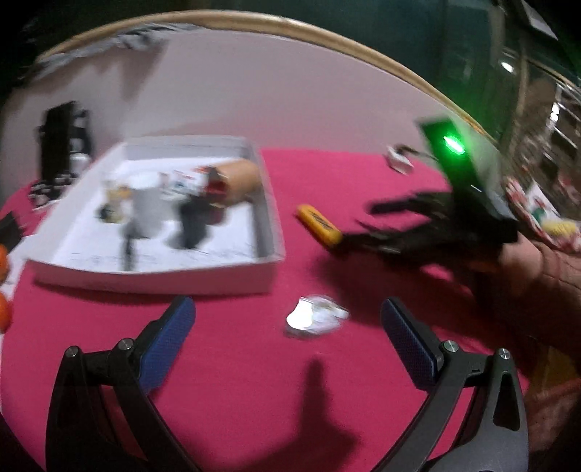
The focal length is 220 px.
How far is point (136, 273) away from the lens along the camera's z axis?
0.124m

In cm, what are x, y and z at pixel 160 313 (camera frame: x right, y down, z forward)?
(-9.6, 5.7, 14.3)

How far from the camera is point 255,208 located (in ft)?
0.832

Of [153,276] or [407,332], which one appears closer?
[407,332]

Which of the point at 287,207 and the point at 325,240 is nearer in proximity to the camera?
the point at 325,240

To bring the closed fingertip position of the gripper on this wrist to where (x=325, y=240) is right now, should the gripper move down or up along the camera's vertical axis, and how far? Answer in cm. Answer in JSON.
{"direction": "up", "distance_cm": 3.3}

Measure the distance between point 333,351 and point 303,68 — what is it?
0.475 m

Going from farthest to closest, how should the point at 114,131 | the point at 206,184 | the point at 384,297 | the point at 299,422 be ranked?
the point at 114,131
the point at 206,184
the point at 384,297
the point at 299,422

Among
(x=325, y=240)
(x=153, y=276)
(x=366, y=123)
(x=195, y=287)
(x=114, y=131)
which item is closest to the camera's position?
(x=153, y=276)

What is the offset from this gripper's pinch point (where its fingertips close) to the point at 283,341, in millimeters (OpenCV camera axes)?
(-3, 39, 17)

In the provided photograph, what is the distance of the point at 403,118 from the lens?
0.533 meters

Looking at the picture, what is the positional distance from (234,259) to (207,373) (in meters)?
0.105

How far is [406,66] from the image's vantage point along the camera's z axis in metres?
0.529

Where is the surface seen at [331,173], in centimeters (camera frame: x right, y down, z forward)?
(8.2, -12.1, 40.0)

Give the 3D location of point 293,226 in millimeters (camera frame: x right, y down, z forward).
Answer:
(7, -13, 254)

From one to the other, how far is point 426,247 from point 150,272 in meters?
0.196

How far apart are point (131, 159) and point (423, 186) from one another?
24.81 inches

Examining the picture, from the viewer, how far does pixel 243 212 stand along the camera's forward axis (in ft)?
0.840

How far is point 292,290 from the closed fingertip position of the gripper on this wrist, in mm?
56

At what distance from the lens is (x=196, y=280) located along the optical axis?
0.147 m

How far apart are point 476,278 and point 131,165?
517 millimetres

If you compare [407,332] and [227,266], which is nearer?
[407,332]

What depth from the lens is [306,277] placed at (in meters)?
0.199

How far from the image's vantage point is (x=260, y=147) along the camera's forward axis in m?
0.439

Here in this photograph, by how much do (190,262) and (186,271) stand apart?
1.99 inches

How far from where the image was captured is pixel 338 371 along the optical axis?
0.437 ft

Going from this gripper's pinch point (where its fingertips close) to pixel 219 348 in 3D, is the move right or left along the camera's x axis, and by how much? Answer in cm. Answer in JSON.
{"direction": "left", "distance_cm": 4.6}
